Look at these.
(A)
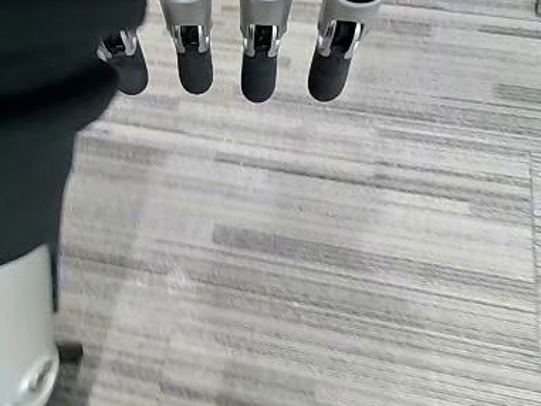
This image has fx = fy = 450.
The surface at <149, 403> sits 559 millimeters from the camera.
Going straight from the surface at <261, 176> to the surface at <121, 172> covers 216 millimeters.
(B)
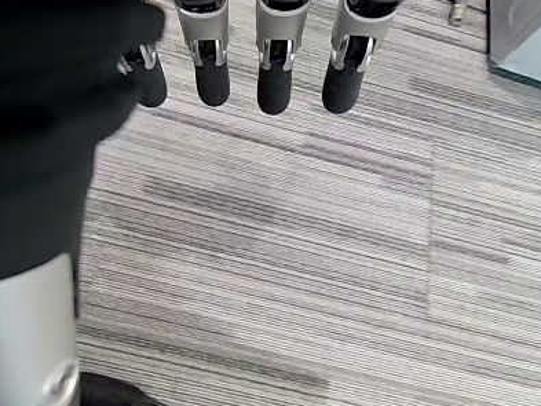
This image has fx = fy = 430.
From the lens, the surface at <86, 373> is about 505 millimeters away.
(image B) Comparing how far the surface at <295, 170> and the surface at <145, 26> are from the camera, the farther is the surface at <295, 170>.
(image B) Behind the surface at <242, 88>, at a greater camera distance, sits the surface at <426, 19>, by 128 millimeters.
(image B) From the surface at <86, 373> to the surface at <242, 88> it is 471 millimeters.
